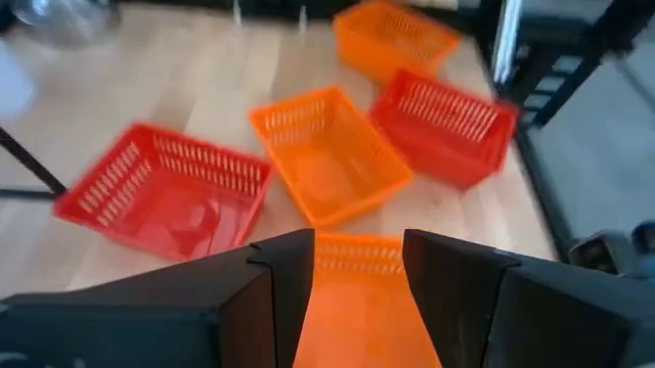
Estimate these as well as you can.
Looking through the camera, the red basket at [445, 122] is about 44.3cm away.
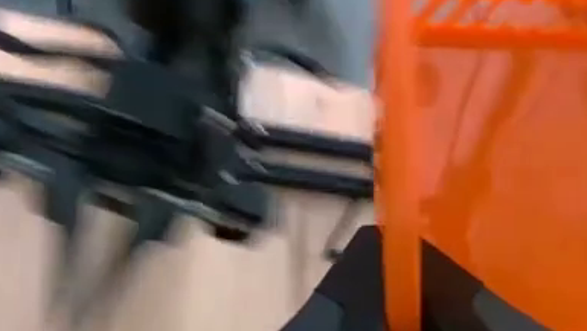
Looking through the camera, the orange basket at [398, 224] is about 7.9cm away.
